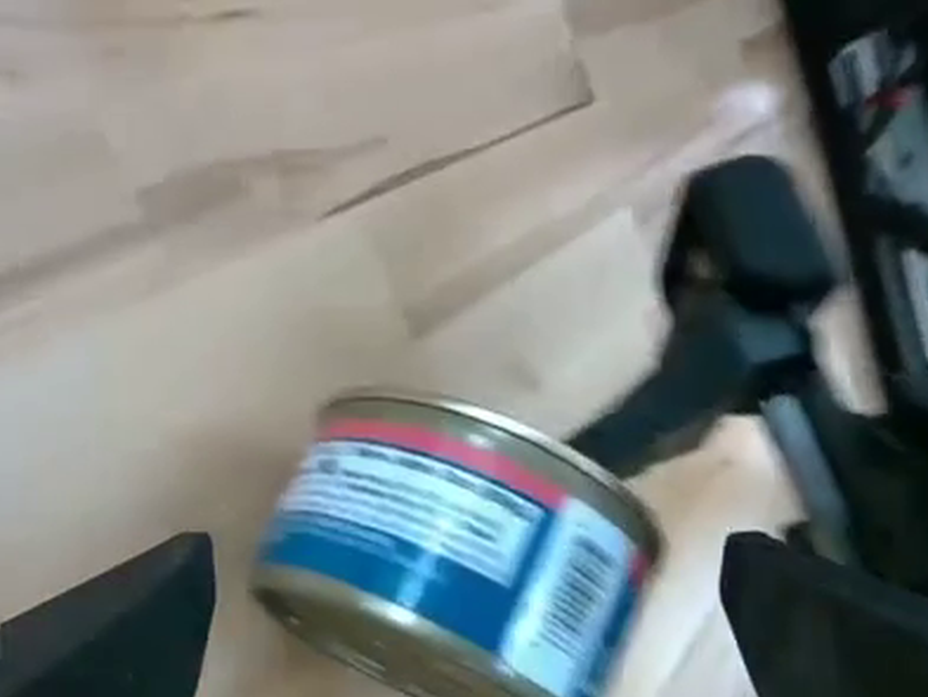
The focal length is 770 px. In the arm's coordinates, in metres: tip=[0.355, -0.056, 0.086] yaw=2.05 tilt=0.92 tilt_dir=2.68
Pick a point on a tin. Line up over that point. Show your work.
Tin: at (454, 565)
Spot straight below the gripper: (283, 559)
Offset right in the image ~ 0.017 m
Offset up in the image ~ -0.001 m
Image right, in the arm's axes = (cos(yaw), sin(yaw)) = (cos(2.05), sin(2.05)) = (-0.461, 0.887)
Image up, in the arm's axes = (-sin(yaw), cos(yaw)) = (-0.887, -0.461)
Move = offset right * image right + offset up * image up = 0.017 * (-0.461, 0.887) + (-0.001) * (-0.887, -0.461) = (-0.007, 0.016) m
New position = tip + move = (0.355, -0.056) + (-0.007, 0.016) = (0.348, -0.040) m
Distance to move = sqrt((-0.007)**2 + 0.016**2) = 0.017 m
Lined up to begin with (within 0.02 m)? 0.017 < 0.02, so yes
